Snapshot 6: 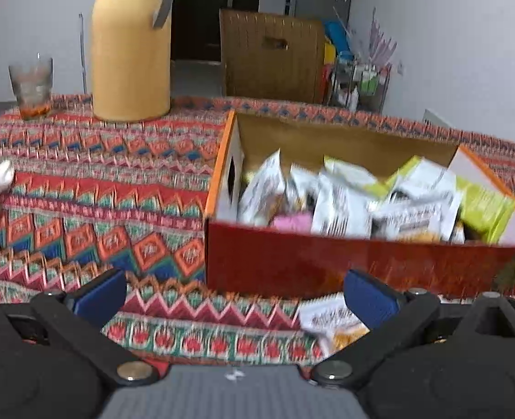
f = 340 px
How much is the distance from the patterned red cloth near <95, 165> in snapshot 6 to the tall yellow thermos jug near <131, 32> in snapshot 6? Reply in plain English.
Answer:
The distance is about 0.218 meters.
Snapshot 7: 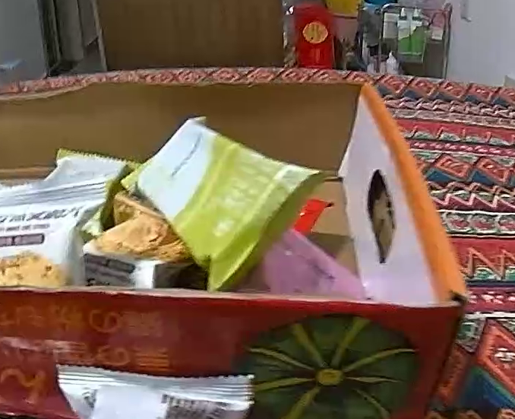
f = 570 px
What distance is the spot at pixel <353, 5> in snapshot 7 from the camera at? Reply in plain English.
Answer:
2.421 meters.
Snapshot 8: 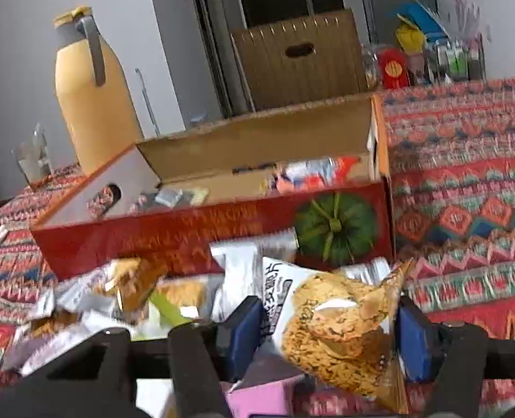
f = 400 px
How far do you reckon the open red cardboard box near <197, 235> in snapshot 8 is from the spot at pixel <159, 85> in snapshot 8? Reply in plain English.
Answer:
About 2.818 meters, straight-line.
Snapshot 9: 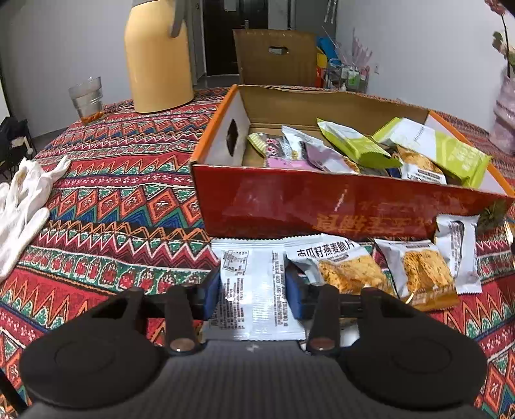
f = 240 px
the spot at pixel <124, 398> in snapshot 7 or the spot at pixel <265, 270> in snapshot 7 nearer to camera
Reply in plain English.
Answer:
The spot at pixel <124, 398> in snapshot 7, I think.
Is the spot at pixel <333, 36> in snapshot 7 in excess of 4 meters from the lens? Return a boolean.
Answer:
False
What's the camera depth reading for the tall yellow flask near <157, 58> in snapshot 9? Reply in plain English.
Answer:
It's about 0.368 meters away.
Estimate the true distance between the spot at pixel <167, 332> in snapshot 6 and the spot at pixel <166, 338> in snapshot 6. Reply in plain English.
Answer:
Around 0.005 meters, point to point.
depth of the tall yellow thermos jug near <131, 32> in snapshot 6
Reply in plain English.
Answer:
Depth: 0.440 meters.
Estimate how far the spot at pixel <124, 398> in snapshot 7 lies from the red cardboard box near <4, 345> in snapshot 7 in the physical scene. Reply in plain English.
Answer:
Straight line: 0.047 meters.
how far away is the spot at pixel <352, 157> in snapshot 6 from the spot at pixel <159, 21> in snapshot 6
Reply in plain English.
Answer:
0.345 meters
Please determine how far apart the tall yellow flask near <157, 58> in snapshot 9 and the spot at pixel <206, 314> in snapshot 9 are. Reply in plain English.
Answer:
Approximately 0.469 meters.
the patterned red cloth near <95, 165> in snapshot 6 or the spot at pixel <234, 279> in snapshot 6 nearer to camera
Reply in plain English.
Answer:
Pretty sure it's the spot at pixel <234, 279> in snapshot 6.
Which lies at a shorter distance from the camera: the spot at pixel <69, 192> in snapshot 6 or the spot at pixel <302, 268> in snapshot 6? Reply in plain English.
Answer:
The spot at pixel <302, 268> in snapshot 6, by the look of it.
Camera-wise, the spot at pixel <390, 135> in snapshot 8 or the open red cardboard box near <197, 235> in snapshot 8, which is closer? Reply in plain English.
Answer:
The open red cardboard box near <197, 235> in snapshot 8, by the look of it.
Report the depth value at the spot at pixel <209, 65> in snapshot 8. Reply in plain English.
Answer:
About 3.557 meters from the camera.
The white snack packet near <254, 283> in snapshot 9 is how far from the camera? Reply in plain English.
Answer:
It's roughly 0.136 meters from the lens.
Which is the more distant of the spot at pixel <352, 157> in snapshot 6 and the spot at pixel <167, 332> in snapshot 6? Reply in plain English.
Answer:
The spot at pixel <352, 157> in snapshot 6 is more distant.
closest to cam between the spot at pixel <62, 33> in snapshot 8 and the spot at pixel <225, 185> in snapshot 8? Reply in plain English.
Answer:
The spot at pixel <225, 185> in snapshot 8, I think.
